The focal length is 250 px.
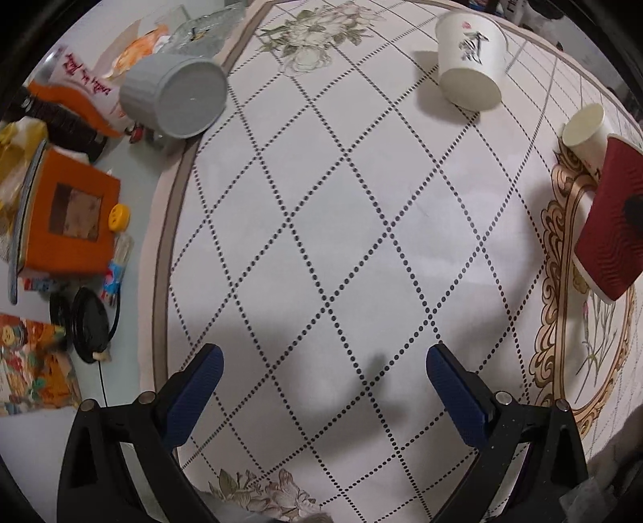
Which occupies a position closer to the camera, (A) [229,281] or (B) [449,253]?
(B) [449,253]

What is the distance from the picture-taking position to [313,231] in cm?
16.6

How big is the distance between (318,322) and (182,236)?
0.133 metres

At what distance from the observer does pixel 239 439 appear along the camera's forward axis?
163 millimetres

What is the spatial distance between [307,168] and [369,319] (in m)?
0.116

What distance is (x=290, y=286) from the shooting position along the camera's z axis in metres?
0.166

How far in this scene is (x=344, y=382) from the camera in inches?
6.13

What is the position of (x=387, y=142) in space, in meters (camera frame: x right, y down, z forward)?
(0.048, -0.097, 0.163)

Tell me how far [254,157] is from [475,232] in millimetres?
177

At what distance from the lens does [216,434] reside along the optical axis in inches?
6.56

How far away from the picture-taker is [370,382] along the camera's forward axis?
15.3 cm

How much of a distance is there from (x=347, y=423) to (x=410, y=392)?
0.050m

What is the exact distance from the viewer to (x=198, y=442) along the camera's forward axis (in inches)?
6.65

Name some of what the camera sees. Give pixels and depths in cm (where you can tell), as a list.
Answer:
- grey cup [177, 94]: 13.2 cm
- patterned tablecloth [321, 242]: 16.5 cm
- orange box [67, 226]

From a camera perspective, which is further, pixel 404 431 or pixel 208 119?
pixel 208 119

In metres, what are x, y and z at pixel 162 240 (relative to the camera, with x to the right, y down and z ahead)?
(-0.144, -0.028, 0.186)

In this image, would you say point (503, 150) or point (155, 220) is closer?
point (503, 150)

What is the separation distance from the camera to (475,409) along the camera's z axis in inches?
2.45
